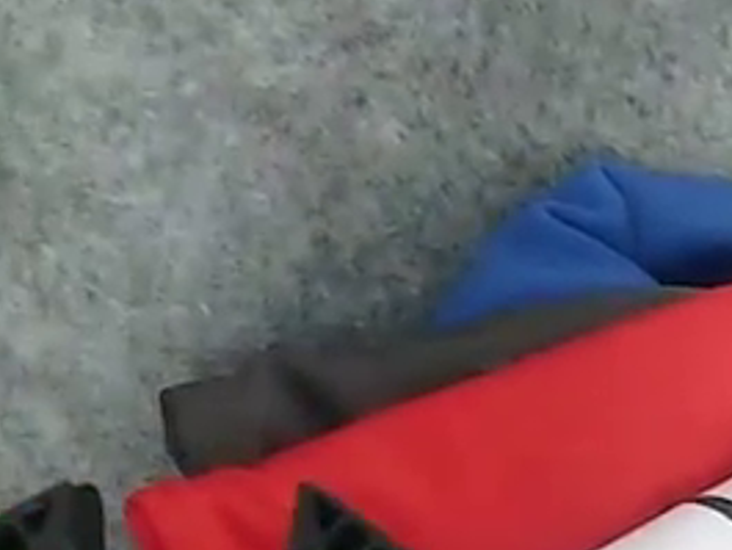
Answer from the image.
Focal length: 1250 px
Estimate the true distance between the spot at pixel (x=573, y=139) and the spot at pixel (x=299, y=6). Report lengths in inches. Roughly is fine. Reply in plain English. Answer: The actual distance between the spot at pixel (x=573, y=139) and the spot at pixel (x=299, y=6) is close to 2 inches.
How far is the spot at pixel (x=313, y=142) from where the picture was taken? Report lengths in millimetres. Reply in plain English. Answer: The spot at pixel (x=313, y=142) has a depth from the camera of 235 millimetres.
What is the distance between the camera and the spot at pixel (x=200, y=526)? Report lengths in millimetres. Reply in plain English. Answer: From where the picture was taken, the spot at pixel (x=200, y=526) is about 171 millimetres away.
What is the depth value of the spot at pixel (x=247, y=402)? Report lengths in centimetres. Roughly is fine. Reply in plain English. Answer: The spot at pixel (x=247, y=402) sits 20 centimetres from the camera.
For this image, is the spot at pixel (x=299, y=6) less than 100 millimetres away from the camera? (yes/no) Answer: no
